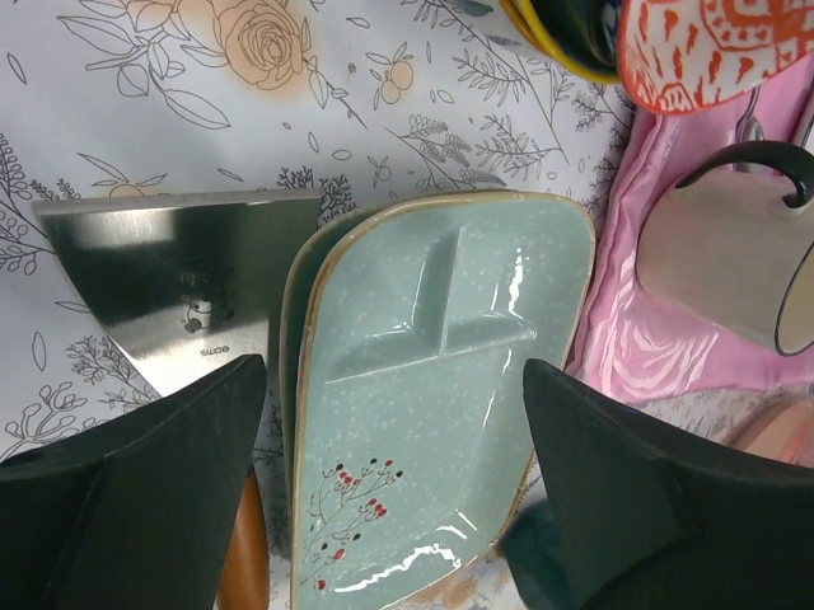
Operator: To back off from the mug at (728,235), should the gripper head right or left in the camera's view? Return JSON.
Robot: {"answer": "left"}
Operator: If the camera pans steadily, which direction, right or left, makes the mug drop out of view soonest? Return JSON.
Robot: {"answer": "left"}
